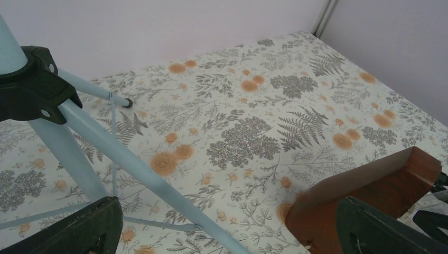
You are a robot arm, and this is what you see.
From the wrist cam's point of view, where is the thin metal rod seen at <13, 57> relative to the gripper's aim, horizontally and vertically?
left by 4.6 inches and up by 2.1 inches

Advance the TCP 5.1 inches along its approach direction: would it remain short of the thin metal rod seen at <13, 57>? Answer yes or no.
no

